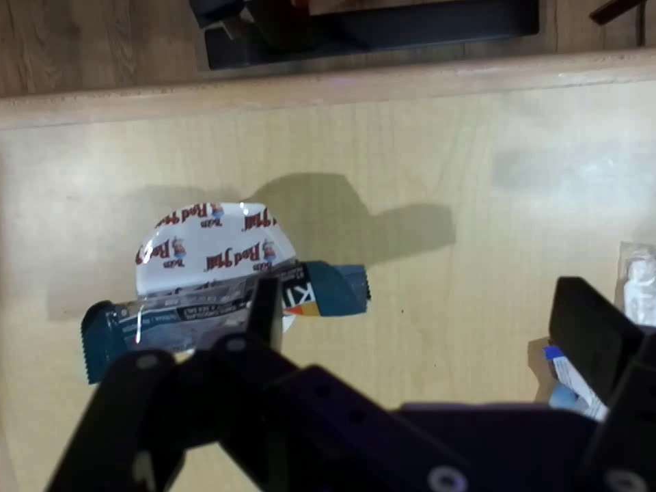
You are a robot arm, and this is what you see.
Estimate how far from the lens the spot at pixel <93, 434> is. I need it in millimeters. That's 86 millimeters.
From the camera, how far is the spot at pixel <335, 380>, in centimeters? The spot at pixel <335, 380> sits about 9.5 centimeters away.
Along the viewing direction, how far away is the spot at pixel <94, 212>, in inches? 14.4 inches from the camera.
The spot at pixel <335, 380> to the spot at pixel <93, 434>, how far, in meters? Roughly 0.043 meters in a straight line.
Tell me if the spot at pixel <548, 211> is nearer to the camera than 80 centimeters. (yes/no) Yes.
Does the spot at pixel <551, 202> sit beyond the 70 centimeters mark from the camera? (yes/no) No.
